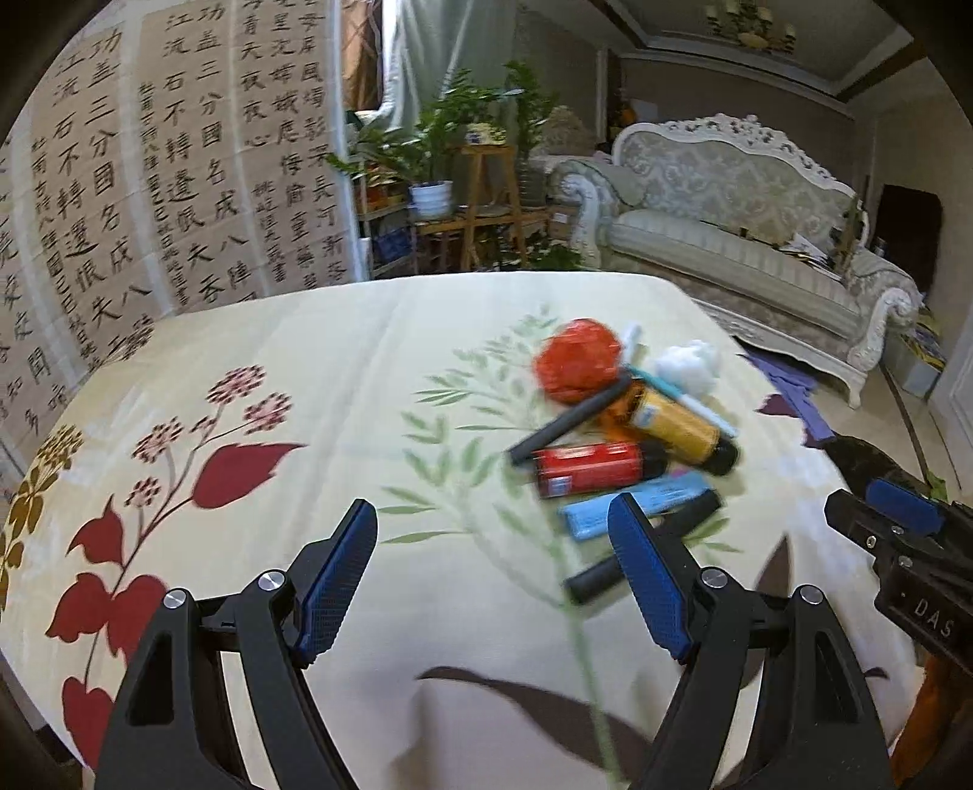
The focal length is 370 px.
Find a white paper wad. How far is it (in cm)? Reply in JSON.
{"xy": [691, 365], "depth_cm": 21.2}
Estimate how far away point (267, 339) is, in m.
0.315
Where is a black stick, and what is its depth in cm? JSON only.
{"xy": [597, 580], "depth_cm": 13.9}
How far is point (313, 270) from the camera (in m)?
0.984
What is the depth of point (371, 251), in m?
1.367
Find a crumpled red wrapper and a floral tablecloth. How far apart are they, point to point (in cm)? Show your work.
Crumpled red wrapper: at (578, 362), depth ≈ 21.2 cm
Floral tablecloth: at (292, 389), depth ≈ 25.2 cm
Difference across the image ≈ 20.0 cm
Depth difference = 25.2 − 21.2 = 4.0 cm
Total distance = √(difference across the image² + depth difference²) = √(20.0² + 4.0²) = 20.4 cm
